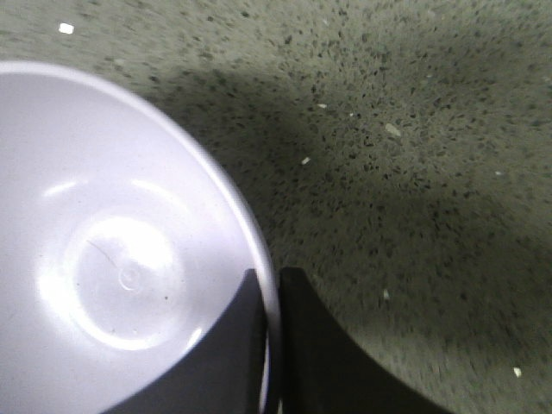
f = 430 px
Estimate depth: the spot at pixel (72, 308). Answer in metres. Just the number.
0.161

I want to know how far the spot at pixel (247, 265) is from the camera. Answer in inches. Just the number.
5.3

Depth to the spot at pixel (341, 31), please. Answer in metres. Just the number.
0.181

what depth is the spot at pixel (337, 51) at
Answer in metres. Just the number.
0.181

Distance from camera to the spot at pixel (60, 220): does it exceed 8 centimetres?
Yes.

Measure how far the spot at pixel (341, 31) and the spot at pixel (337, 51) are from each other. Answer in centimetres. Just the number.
0.8

